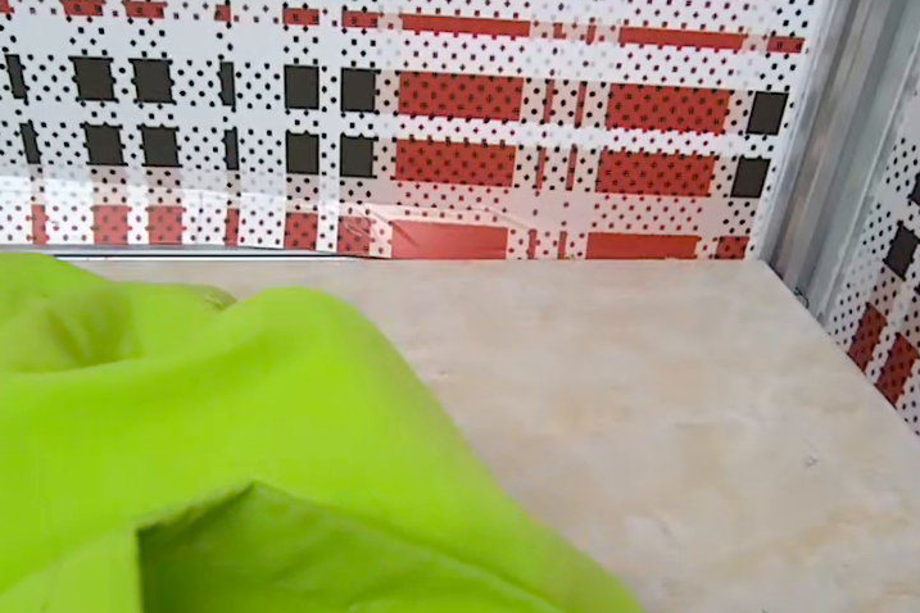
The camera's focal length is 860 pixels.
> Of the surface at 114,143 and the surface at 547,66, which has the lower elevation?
the surface at 114,143
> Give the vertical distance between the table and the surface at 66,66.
about 2.7 inches
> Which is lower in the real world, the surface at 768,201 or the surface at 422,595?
the surface at 768,201
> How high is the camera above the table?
about 8.1 inches
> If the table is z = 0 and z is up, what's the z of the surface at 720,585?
about 0.0 inches
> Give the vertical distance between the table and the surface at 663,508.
about 0.0 inches
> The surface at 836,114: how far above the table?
about 2.8 inches
